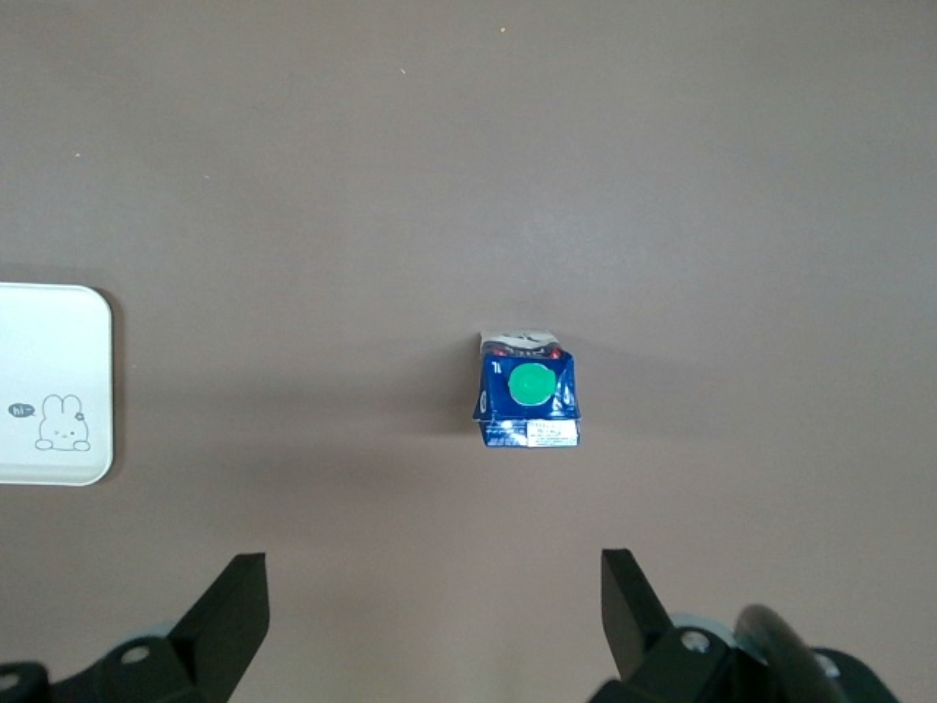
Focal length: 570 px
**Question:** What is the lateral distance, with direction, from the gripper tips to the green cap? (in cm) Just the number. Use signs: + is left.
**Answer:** -6

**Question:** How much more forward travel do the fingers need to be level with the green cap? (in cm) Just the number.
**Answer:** 27

